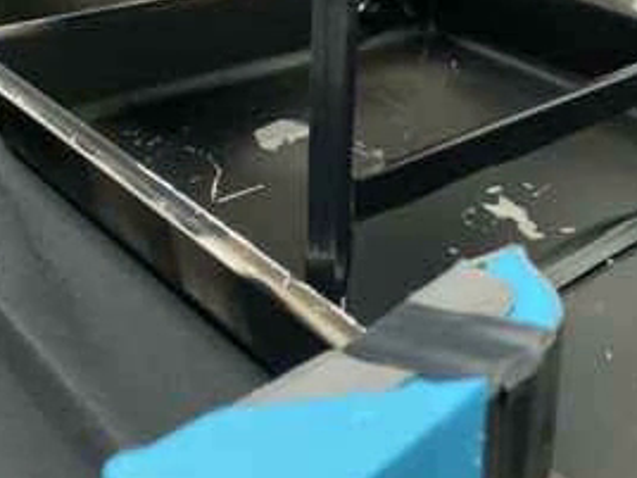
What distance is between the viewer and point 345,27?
248 millimetres

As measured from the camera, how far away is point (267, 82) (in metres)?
0.53

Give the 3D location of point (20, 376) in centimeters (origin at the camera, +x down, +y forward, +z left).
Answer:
(4.0, 32.1, 8.7)

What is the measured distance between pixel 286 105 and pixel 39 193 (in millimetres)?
131

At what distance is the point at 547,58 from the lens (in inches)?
21.59

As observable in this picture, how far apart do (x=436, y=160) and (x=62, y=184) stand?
0.18m

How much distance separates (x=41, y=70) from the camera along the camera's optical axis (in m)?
0.47

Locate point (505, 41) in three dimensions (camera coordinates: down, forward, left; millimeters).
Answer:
(-108, 568, -102)

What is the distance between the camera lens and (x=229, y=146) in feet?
1.53

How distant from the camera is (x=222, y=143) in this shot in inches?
18.48

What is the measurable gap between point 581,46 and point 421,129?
0.11m

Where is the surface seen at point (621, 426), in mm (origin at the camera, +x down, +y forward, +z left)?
(55, 312, -89)

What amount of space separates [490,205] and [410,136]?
71 millimetres

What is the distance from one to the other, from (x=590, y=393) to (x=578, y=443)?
2.4 centimetres

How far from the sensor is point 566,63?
1.772 feet

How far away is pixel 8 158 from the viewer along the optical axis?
0.45m

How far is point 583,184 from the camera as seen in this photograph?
442mm
